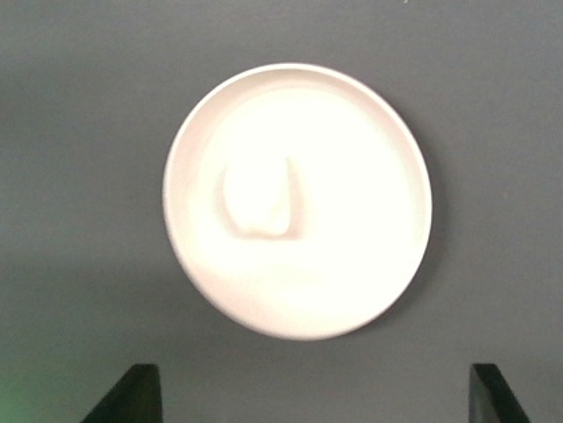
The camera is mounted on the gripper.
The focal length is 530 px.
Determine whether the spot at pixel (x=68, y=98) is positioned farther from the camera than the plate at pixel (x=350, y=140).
yes
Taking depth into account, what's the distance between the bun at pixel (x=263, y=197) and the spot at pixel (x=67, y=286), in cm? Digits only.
20.6
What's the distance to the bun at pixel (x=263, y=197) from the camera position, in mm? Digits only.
379
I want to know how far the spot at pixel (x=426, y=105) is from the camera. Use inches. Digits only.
13.9
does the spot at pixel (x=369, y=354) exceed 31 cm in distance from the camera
yes
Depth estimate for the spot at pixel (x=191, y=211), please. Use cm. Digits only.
41.0
